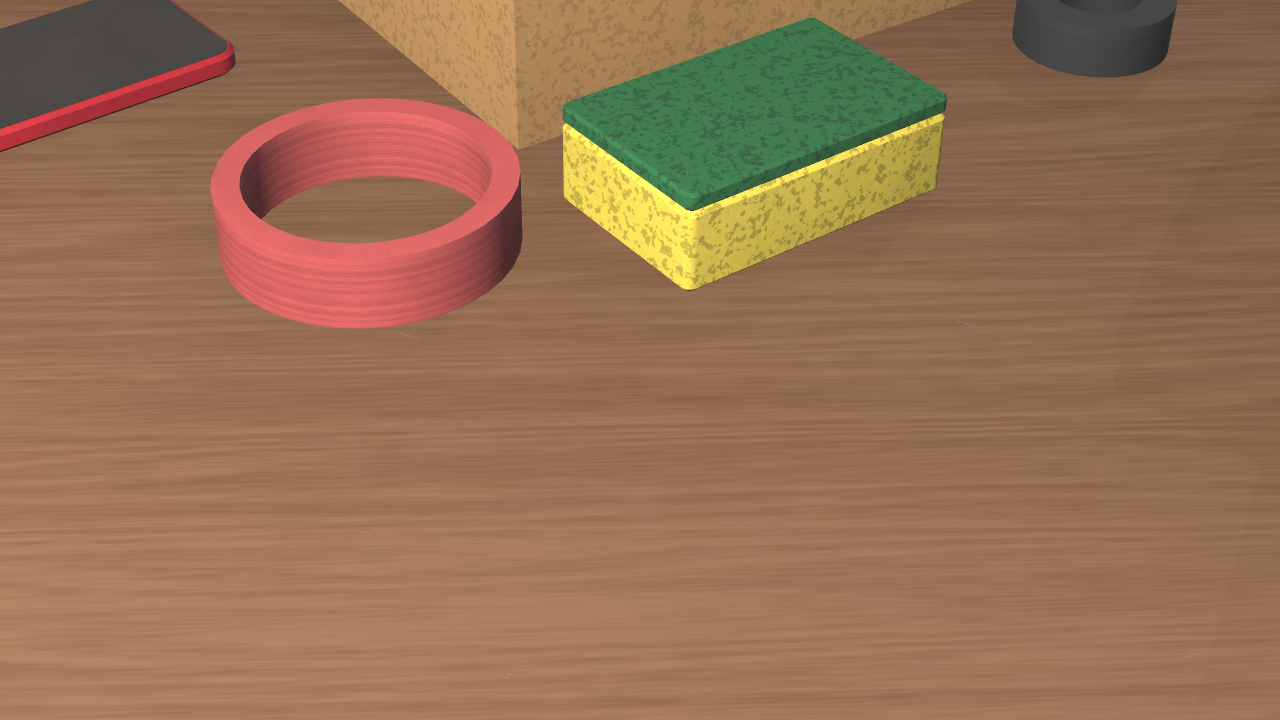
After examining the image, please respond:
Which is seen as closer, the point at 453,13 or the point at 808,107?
the point at 808,107

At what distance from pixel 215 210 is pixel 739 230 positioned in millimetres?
155

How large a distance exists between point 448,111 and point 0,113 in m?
0.154

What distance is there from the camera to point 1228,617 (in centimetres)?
48.5

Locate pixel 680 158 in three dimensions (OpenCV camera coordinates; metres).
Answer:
(0.012, -0.060, 0.588)

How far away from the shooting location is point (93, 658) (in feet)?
1.544

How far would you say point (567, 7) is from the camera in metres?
0.641

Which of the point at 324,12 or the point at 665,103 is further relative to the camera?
the point at 324,12

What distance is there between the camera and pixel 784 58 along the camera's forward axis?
63.8 centimetres

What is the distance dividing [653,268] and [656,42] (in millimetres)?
103

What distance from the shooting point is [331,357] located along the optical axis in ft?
1.859

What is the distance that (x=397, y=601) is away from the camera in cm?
48.7

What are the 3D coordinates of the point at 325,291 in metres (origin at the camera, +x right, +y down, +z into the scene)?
(-0.090, -0.020, 0.571)

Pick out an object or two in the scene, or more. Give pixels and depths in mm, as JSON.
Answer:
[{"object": "sponge", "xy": [751, 150], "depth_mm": 592}]

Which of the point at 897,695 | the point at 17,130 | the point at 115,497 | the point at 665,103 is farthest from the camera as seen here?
the point at 17,130

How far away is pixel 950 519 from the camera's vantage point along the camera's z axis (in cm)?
51.3

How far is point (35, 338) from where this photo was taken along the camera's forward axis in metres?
0.573

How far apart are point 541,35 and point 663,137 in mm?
69
